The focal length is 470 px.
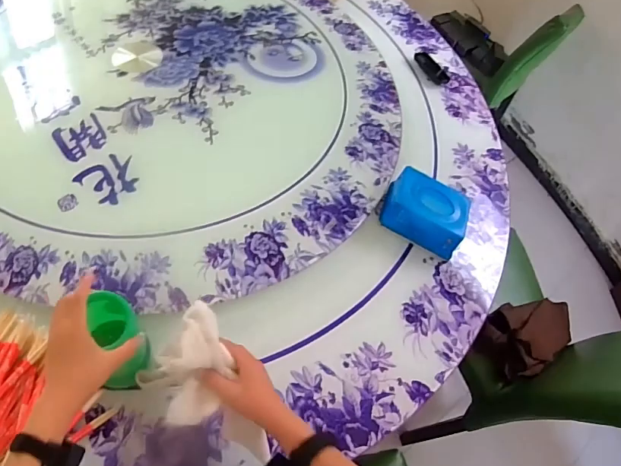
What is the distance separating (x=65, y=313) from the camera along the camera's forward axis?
0.463 m

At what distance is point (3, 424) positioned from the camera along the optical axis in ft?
1.617

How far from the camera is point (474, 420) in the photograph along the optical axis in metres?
1.155

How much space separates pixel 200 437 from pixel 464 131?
0.862 meters

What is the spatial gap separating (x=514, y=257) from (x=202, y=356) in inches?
41.70

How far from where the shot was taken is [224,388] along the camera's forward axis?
20.15 inches

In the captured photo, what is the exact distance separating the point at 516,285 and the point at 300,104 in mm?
783

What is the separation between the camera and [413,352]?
754 mm

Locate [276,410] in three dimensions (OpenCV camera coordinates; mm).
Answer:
(-32, 198, 501)

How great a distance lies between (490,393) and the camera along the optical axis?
1.098 meters

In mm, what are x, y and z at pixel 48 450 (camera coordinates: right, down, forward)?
(-246, 216, 369)

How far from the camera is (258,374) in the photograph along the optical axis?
55.0 centimetres

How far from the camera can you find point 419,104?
1044 mm

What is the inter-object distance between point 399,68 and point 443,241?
488mm

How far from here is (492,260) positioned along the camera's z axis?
891mm

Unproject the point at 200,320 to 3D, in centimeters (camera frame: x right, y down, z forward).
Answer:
(-12.9, 10.3, 53.7)
